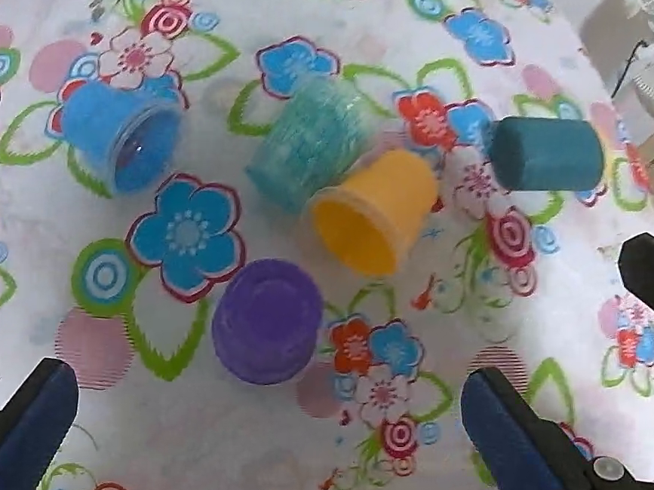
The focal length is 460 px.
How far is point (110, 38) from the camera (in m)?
0.397
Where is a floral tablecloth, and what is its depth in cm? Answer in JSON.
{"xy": [187, 459], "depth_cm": 27.1}
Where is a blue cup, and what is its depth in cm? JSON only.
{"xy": [123, 139], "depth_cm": 27.4}
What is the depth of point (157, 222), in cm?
33.1
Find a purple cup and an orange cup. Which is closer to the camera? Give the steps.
Purple cup: pixel (266, 323), depth: about 23.0 cm
Orange cup: pixel (372, 212), depth: about 26.7 cm
Comparison: 23.0 < 26.7
Closer: purple cup
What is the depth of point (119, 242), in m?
0.323
